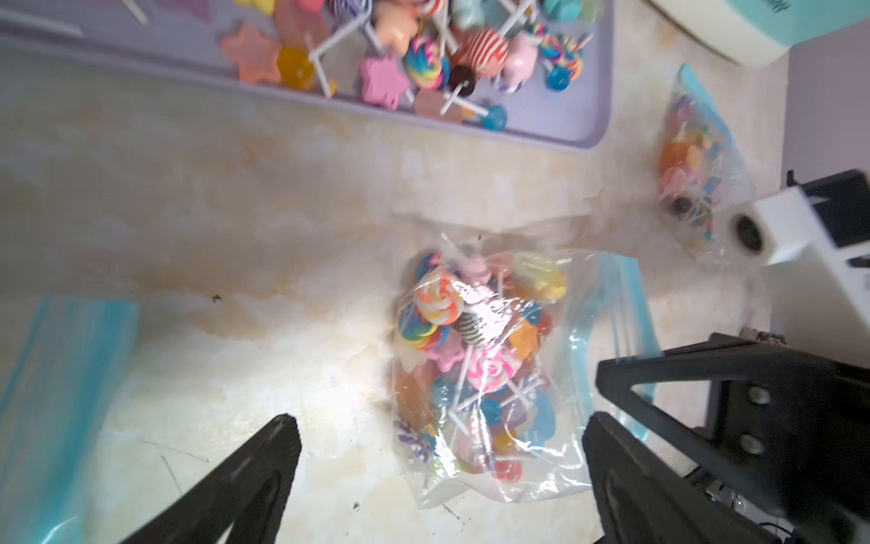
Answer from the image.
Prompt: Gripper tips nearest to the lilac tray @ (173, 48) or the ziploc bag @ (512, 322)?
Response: The ziploc bag.

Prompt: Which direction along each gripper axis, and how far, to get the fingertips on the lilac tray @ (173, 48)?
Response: Left: 100 mm; up: 104 mm; forward: 74 mm.

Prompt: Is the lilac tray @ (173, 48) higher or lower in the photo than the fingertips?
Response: Higher.

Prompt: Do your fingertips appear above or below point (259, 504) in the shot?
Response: Above.

